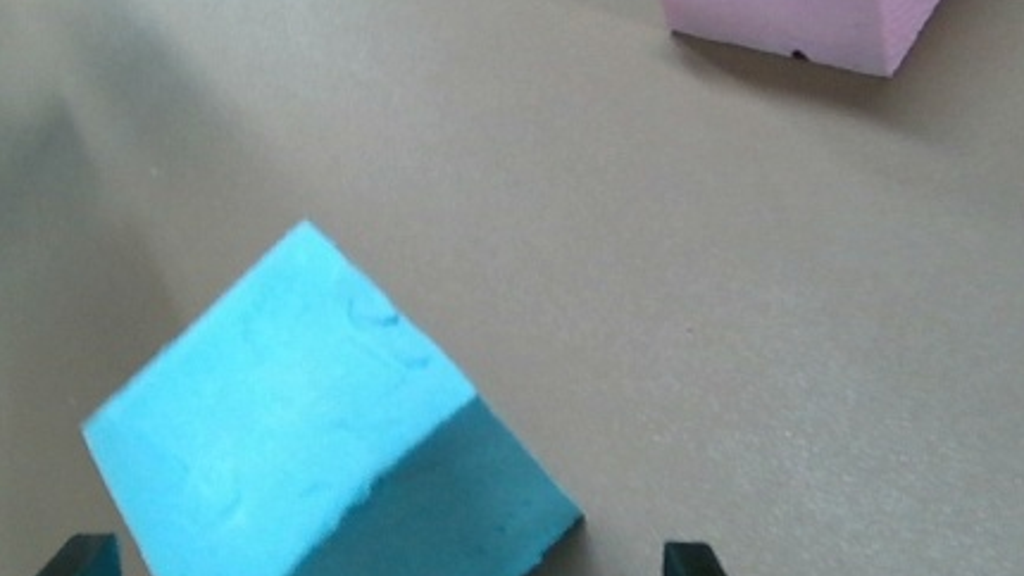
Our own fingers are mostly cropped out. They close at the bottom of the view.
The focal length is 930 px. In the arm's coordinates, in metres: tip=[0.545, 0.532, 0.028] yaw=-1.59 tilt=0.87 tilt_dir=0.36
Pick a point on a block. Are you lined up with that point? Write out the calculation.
Block: pixel (325, 496)
Going straight down, the gripper lands at: (399, 560)
Gap right in the picture ≈ -0.002 m
Gap up in the picture ≈ 0.003 m
Picture right, in the arm's axes = (cos(yaw), sin(yaw)) = (cos(-1.59), sin(-1.59)) = (-0.019, -1.000)
Picture up, in the arm's axes = (-sin(yaw), cos(yaw)) = (1.000, -0.019)
Move = gap right · picture right + gap up · picture up = -0.002 · (-0.019, -1.000) + 0.003 · (1.000, -0.019) = (0.003, 0.002) m
Goal = tip + move = (0.545, 0.532) + (0.003, 0.002) = (0.548, 0.534) m
Distance to move = √(0.003² + 0.002²) = 0.004 m
Lined up (within 0.02 m)? 0.004 < 0.02, so yes
